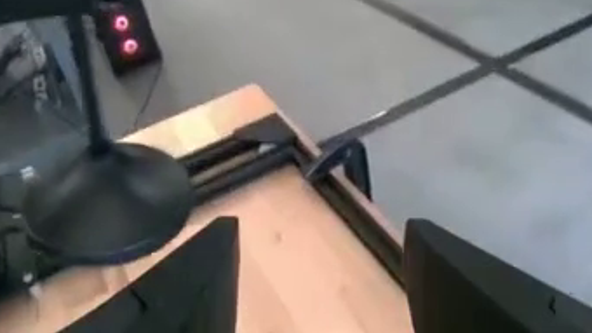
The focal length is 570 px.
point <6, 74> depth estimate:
2.30 m
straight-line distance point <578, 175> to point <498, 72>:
0.60 m
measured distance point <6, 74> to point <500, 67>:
2.01 m
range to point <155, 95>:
2.43 m
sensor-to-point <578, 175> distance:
1.73 m
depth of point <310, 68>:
2.41 m
